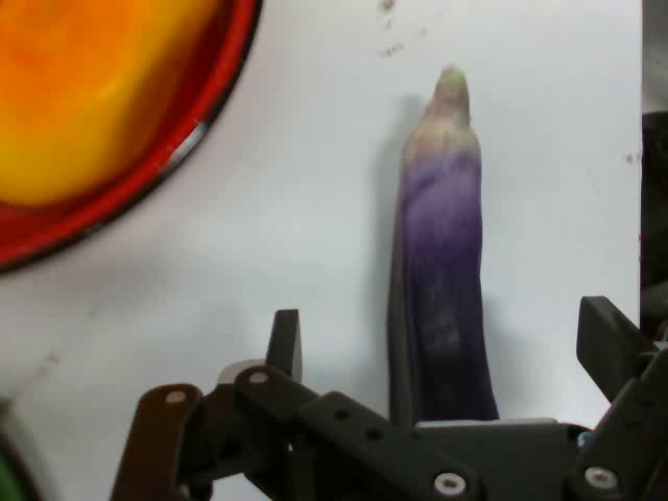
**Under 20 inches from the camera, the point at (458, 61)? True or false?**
true

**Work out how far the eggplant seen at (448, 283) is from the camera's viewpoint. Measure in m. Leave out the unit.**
0.215

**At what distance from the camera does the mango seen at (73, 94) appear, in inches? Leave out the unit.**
8.0

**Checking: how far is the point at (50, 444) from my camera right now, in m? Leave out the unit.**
0.234

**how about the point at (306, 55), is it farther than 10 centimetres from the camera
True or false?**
true

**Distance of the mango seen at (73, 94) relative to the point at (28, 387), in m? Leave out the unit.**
0.111

